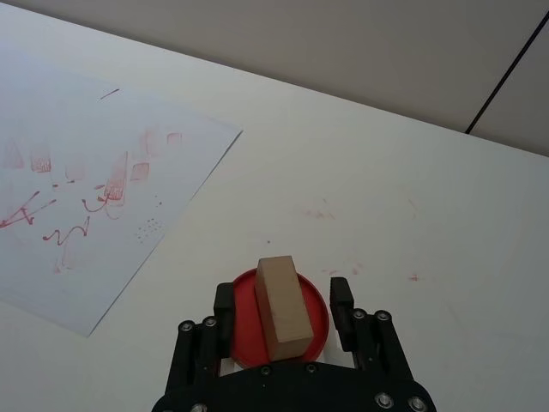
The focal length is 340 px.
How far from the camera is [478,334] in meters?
0.241

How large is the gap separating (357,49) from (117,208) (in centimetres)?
30.1

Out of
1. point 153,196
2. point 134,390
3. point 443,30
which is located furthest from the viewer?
point 443,30

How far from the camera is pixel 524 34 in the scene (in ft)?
1.098

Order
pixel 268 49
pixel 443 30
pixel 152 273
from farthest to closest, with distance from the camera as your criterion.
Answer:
pixel 268 49
pixel 443 30
pixel 152 273

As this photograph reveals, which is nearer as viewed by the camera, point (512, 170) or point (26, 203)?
point (26, 203)

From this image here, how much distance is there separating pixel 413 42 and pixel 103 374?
40.4cm

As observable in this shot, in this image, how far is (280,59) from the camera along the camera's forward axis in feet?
1.310

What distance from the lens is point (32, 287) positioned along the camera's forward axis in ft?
0.688

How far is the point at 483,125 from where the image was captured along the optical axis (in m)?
0.409

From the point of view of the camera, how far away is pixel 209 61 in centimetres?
41.5

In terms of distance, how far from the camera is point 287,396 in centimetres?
10.0

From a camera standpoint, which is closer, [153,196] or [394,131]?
[153,196]

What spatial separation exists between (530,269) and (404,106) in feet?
0.742

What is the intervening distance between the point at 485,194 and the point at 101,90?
37.8 cm

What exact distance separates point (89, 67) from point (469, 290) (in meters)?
0.404

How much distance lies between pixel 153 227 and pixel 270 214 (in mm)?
88

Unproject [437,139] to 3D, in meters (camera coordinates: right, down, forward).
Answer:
(0.174, -0.072, 0.363)

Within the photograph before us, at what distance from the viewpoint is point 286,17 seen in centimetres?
36.5

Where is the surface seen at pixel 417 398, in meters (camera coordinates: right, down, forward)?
(0.042, 0.058, 0.100)

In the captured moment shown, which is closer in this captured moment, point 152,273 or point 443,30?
point 152,273

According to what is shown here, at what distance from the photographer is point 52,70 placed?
325mm

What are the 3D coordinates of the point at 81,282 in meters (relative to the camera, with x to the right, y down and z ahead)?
(-0.126, 0.050, 0.216)
